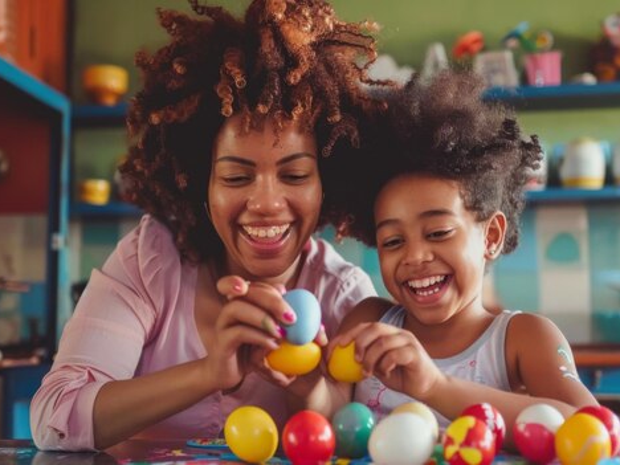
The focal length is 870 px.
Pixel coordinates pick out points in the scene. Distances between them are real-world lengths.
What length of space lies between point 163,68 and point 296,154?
0.91ft

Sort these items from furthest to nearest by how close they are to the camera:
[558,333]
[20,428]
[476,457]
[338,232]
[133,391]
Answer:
[20,428]
[338,232]
[558,333]
[133,391]
[476,457]

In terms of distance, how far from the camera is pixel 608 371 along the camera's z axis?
2.94 m

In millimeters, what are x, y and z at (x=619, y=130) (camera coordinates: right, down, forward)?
(1294, -427, 3615)

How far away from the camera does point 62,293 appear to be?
12.5 feet

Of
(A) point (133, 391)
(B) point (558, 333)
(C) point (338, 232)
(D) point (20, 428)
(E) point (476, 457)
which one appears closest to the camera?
(E) point (476, 457)

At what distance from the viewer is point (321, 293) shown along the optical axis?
142 centimetres

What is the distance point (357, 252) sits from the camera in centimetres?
372

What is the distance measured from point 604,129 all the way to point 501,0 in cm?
71

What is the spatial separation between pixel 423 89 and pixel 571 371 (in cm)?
53

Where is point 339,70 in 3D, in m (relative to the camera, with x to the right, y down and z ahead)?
(0.05, -0.25, 1.31)

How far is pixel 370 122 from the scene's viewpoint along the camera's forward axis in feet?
4.37

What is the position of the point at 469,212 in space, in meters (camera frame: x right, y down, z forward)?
(0.24, -0.03, 1.32)

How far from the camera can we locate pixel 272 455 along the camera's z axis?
0.86 m

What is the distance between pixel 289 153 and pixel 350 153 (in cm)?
14

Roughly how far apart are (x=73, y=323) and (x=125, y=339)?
0.07 m

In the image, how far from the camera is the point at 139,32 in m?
3.99

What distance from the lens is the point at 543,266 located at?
11.9 feet

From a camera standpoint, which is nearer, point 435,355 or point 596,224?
point 435,355

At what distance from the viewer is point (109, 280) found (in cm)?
128

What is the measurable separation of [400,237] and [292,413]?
30cm

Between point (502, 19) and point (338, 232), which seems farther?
point (502, 19)
